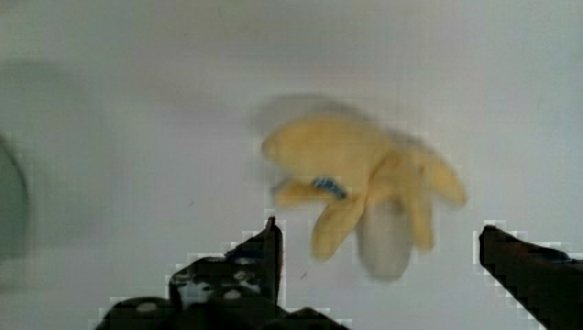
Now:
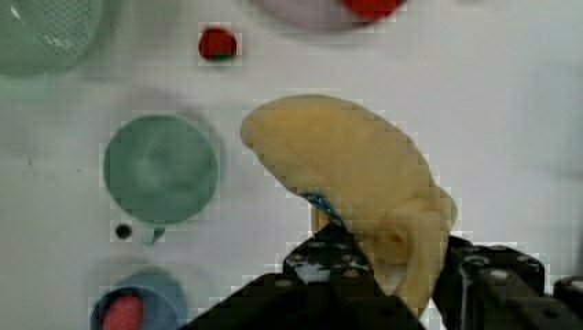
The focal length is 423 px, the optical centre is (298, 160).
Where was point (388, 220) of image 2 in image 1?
moved
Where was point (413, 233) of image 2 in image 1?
moved
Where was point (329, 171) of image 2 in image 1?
moved
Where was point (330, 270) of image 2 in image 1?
on the gripper
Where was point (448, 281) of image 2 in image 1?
on the gripper
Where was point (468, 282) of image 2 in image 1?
on the gripper
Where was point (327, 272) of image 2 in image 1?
on the gripper
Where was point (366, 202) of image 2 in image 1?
moved
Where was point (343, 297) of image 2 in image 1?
on the gripper
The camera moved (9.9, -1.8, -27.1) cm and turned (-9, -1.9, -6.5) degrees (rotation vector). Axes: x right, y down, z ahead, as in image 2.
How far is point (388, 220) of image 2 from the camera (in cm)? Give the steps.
Match in image 1: it moved, so can't triangulate
Estimated depth ~ 14.5 cm
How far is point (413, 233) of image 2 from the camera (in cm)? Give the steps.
Match in image 1: it moved, so can't triangulate
Estimated depth ~ 13.8 cm
